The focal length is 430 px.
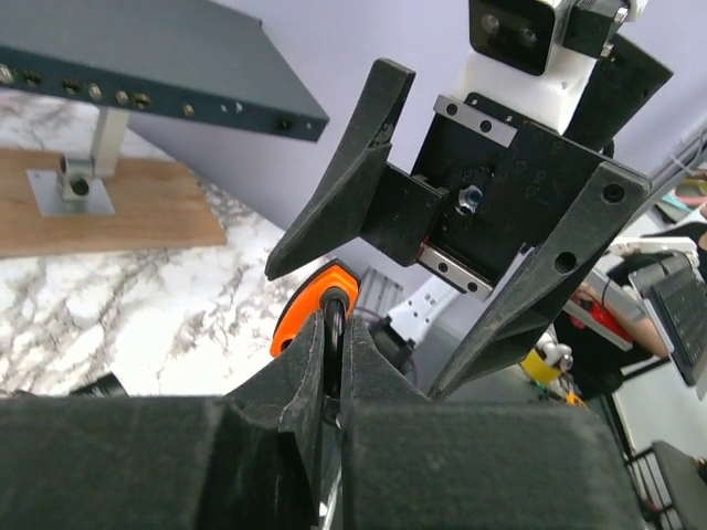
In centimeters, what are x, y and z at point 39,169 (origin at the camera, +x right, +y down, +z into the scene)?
(-49.4, -15.7, 66.5)

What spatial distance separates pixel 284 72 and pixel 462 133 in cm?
49.4

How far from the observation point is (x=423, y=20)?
68.5 centimetres

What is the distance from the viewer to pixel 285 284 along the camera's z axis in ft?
2.623

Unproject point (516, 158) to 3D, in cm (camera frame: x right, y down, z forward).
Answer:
(7.5, -5.2, 20.1)

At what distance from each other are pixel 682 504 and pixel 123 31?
2277mm

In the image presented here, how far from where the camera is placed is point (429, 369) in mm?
843

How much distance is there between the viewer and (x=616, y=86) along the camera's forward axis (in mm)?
229

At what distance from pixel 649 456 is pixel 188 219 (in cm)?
240.1

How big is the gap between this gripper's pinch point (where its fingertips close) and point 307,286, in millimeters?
28

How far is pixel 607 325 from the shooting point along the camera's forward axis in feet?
4.477

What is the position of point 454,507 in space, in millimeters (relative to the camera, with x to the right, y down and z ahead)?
(7, 16, 29)

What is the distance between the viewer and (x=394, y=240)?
9.86 inches

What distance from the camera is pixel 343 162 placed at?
0.704ft

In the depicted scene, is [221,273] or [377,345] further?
[221,273]

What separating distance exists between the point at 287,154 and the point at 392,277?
1.137 feet

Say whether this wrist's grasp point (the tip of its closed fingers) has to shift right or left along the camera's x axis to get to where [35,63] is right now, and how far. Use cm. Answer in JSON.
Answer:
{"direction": "left", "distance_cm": 27.4}

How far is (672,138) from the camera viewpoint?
0.683m

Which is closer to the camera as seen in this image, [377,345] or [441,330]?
[377,345]

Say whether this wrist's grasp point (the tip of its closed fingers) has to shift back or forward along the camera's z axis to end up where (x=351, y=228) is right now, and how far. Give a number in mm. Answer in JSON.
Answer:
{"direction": "forward", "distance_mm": 100}

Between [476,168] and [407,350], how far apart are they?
42.5 cm

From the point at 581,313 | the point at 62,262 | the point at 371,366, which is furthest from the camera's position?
the point at 581,313

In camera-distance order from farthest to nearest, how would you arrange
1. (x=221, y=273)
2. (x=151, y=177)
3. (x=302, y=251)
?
(x=151, y=177), (x=221, y=273), (x=302, y=251)

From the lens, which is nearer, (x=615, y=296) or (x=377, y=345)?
(x=377, y=345)

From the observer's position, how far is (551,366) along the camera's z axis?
97.6cm

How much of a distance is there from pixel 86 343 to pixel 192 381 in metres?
0.137

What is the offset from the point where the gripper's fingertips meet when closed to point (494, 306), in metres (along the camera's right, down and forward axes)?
(0.063, -0.004, 0.028)
